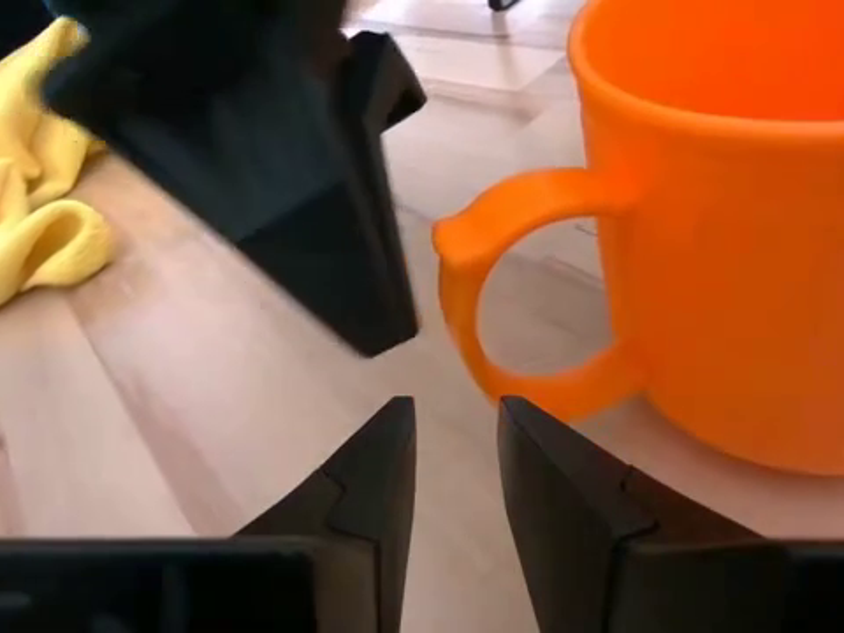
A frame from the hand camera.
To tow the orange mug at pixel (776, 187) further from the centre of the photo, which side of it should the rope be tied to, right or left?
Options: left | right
right
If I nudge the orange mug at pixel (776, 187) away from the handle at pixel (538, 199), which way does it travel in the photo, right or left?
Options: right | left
right
